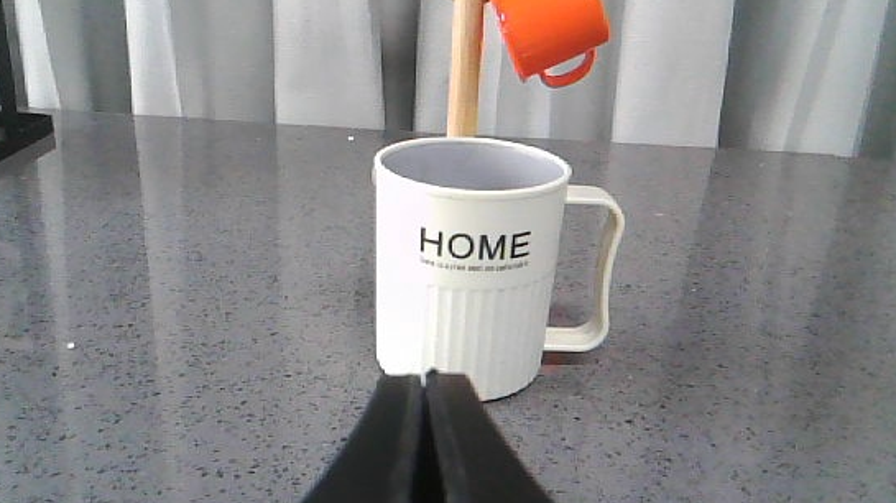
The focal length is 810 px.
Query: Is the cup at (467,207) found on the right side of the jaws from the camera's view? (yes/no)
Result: Yes
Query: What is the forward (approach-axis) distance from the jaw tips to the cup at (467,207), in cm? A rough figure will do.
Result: About 19 centimeters
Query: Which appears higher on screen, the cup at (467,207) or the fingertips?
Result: The cup at (467,207)
